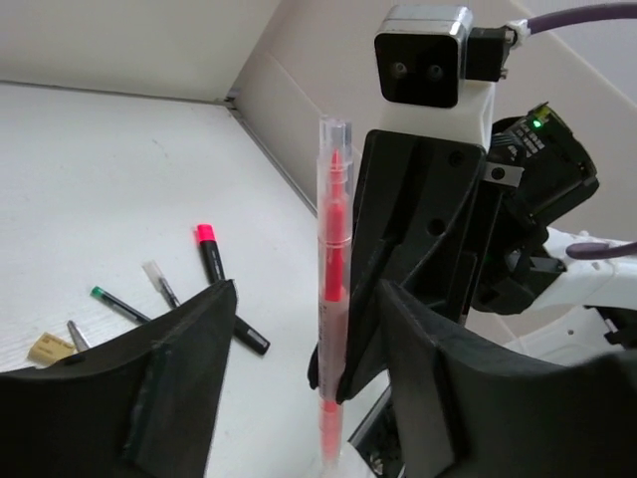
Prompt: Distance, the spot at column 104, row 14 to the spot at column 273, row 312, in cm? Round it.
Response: 53 centimeters

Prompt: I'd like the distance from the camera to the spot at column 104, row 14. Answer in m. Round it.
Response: 0.60 meters

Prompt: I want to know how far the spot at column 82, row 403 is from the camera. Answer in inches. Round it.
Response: 2 inches

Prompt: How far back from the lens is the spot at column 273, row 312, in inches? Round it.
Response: 24 inches

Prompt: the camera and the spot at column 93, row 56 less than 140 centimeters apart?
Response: yep

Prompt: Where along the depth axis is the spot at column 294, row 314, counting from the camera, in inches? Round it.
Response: 25 inches

